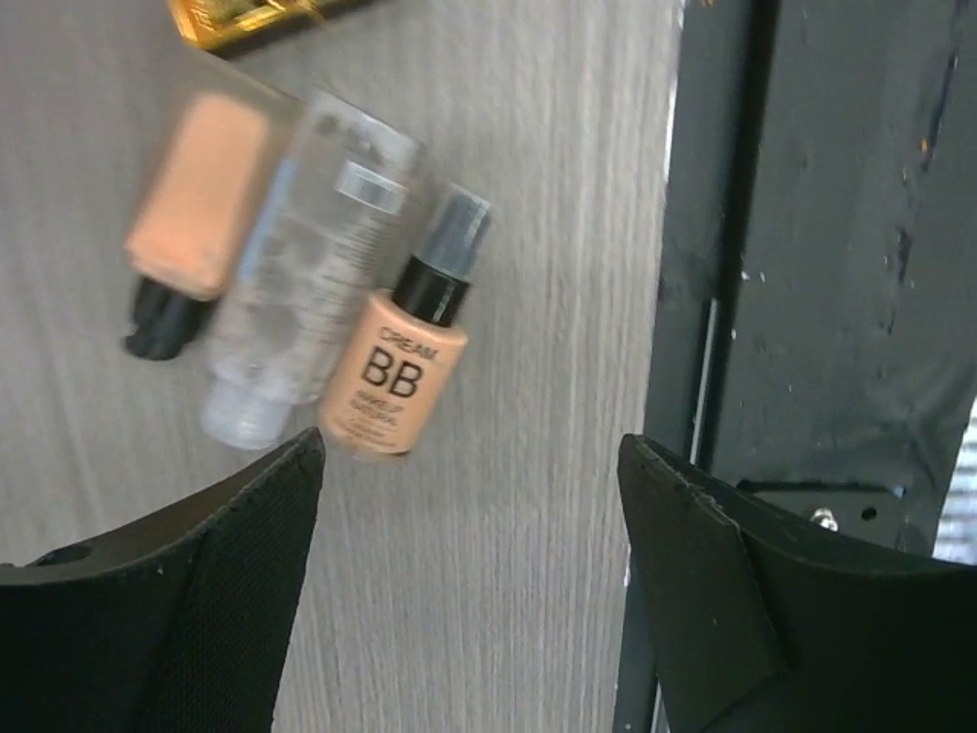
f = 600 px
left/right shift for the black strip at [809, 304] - 0.124 m to the right
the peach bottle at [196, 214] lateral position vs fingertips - 0.085 m to the left
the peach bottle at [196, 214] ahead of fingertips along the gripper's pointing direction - 0.070 m
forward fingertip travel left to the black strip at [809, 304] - 0.079 m
